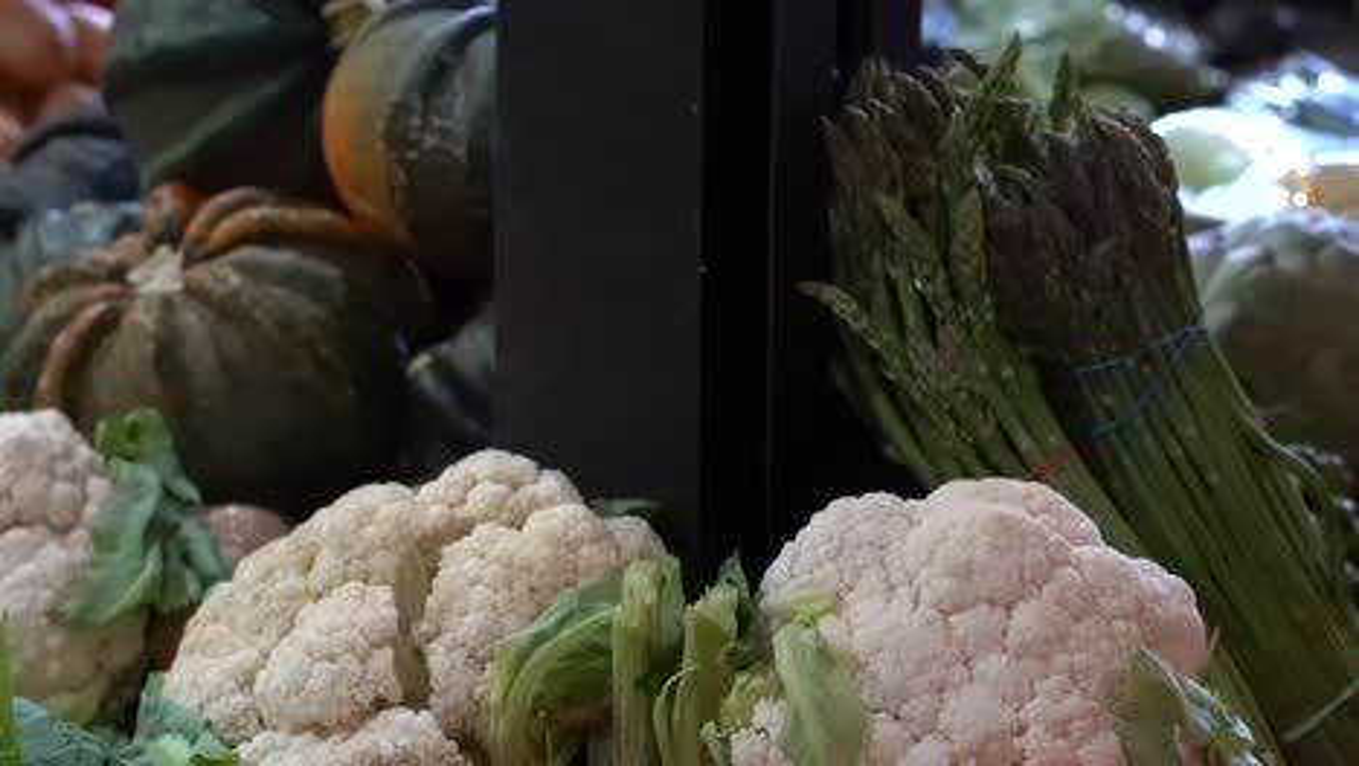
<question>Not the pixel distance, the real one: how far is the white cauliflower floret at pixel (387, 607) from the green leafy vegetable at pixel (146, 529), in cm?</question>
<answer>14.3 centimetres</answer>
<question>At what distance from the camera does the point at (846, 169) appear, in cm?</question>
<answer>104.3 centimetres</answer>
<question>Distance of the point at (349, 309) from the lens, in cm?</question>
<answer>124.8 centimetres</answer>
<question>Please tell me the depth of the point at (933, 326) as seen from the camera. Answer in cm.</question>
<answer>103.7 centimetres</answer>
